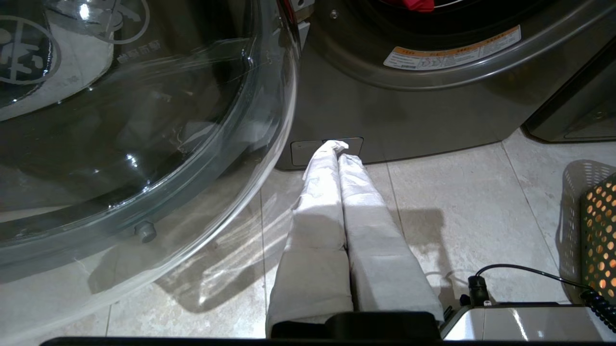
distant one of the spot at pixel (569, 223), the spot at pixel (402, 87) = spot at pixel (569, 223)
3D dist the spot at pixel (499, 61) to the floor @ (433, 192) (centimeters) = 35.3
depth gap the spot at pixel (565, 156) vs the spot at pixel (235, 271) (centimeters) = 15.4
nearer item, the spot at pixel (469, 118) vs the spot at pixel (499, 61) = spot at pixel (499, 61)
